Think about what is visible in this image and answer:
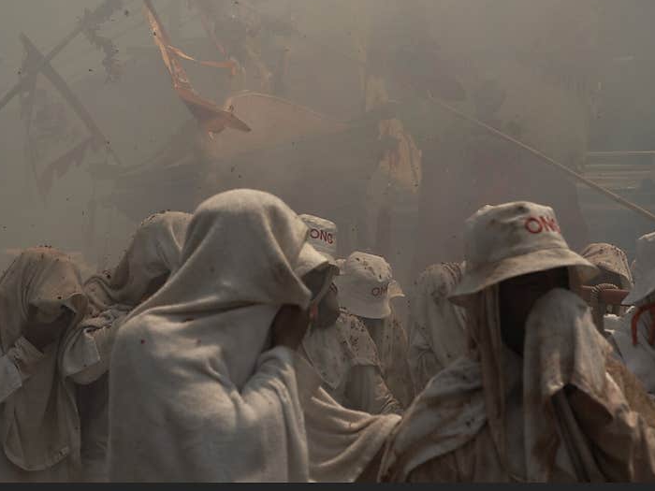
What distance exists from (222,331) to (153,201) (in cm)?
1053

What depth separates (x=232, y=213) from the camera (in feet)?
7.77

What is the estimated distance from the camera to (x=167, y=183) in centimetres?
1258

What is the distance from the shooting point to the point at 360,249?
1238cm

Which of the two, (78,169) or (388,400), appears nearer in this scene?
(388,400)

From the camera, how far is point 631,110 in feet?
47.0

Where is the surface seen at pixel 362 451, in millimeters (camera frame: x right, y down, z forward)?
(100, 589, 2662)

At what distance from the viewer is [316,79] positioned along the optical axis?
13.3m

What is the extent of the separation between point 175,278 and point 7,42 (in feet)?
43.1

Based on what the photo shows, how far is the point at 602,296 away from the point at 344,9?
30.2ft

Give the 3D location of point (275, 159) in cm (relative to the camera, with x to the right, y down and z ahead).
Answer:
(-69, -114, 1241)

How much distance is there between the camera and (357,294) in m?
5.60

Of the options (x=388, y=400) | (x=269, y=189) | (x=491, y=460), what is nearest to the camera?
(x=491, y=460)

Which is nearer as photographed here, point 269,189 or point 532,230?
point 532,230

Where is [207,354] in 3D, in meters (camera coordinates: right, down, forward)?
(-0.29, 0.27, 2.25)

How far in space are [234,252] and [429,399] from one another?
2.04 feet

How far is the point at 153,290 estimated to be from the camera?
463 cm

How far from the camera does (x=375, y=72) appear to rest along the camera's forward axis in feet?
42.6

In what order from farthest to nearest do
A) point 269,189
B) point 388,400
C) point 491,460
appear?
point 269,189 > point 388,400 > point 491,460

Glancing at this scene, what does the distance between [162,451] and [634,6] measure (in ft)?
45.8

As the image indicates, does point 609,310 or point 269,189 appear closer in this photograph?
point 609,310

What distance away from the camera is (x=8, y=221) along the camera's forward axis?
1332cm
